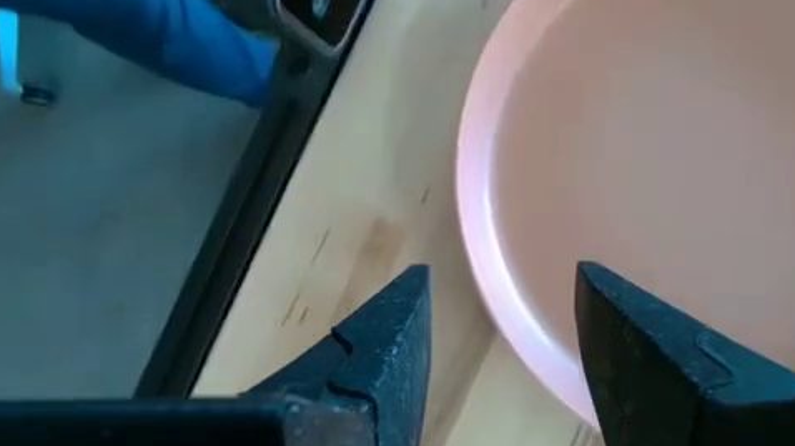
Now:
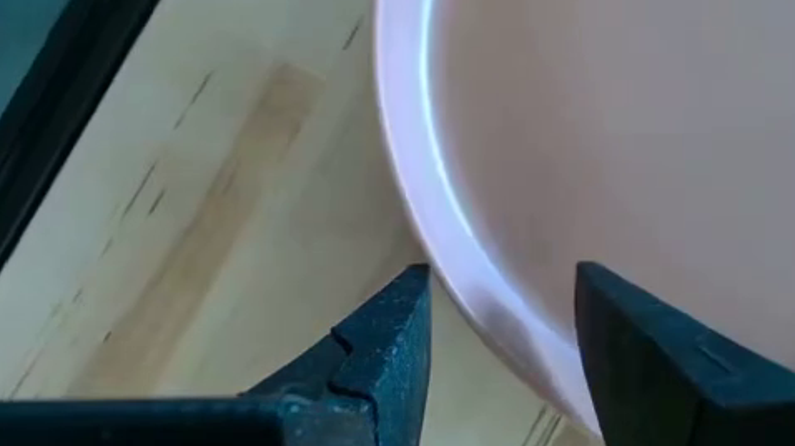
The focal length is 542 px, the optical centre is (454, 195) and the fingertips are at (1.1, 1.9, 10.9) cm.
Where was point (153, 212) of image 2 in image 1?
[302, 322]
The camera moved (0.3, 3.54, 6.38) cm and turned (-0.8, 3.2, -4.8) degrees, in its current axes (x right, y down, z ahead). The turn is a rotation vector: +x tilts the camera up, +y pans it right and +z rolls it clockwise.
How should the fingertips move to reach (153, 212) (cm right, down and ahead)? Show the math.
Match in image 1: (302, 322)
Lens distortion: small
Without the rotation = (302, 322) rotated by (0.8, -3.2, 4.8) degrees = (259, 302)
Disparity in x = 259 - 153 = 106 px
Pixels from centre = 259 - 454 = -195 px
Depth = (focal length * move right - pixels from centre * move ahead) / disparity = (542 * 0.3 - (-195) * 6.38) / 106 = (162.6 - (-1244.1)) / 106 = 1406.7 / 106 = 13.3 cm
Right of the camera = (x - centre x) * depth / focal length = (153 - 454) * 13.3 / 542 = -7.4 cm
Down from the camera = (y - centre y) * depth / focal length = (212 - 195) * 13.3 / 542 = 0.4 cm
Offset = (right, down, depth) - fingertips = (-7.4, 0.4, 13.3) - (1.1, 1.9, 10.9) = (-8.5, -1.5, 2.4) cm
Is that point where the fingertips would close? no
